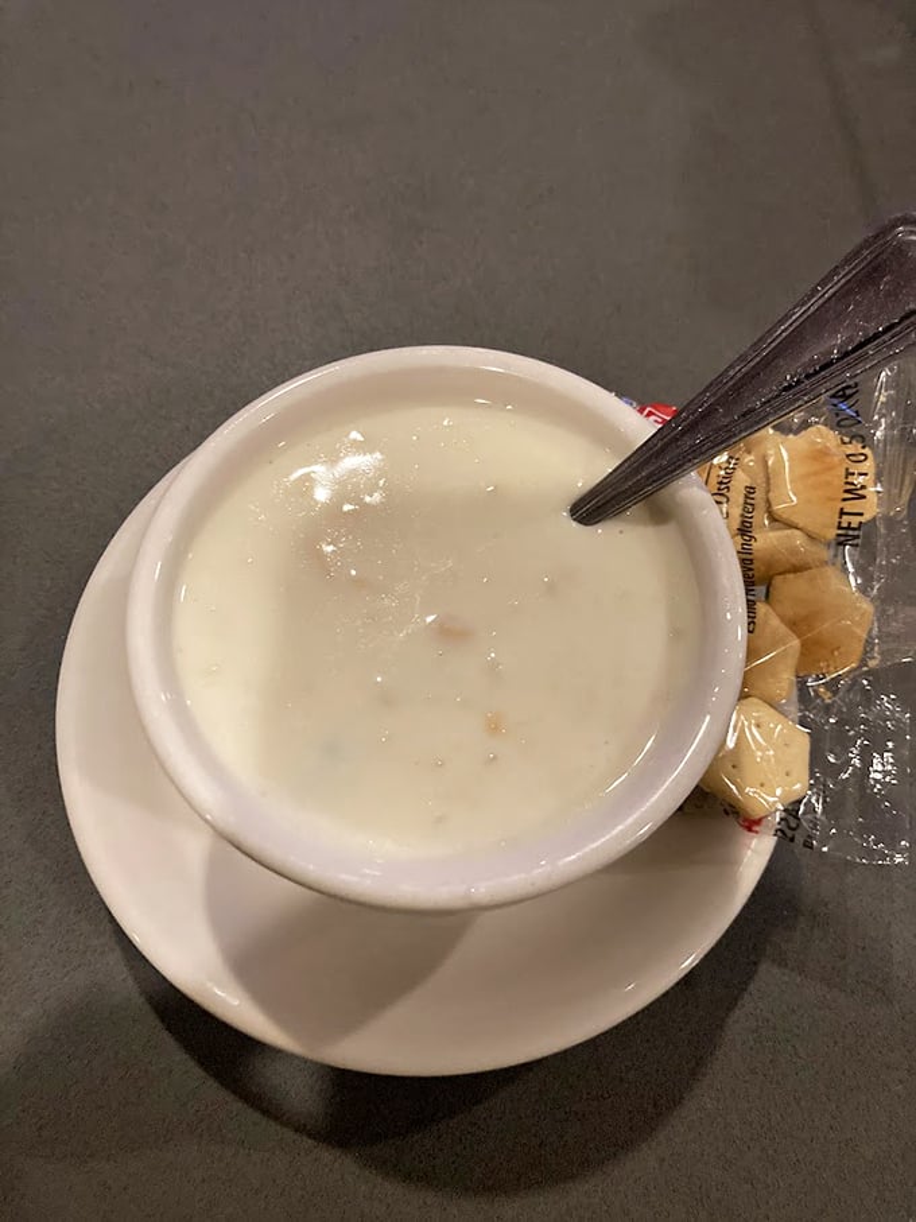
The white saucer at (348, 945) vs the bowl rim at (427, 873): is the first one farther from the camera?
yes
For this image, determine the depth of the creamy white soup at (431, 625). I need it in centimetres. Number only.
25.8
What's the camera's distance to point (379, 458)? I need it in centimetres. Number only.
27.5
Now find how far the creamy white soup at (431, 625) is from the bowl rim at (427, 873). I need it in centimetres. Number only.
4.5
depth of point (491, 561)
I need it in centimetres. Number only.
26.3
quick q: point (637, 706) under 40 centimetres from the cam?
yes
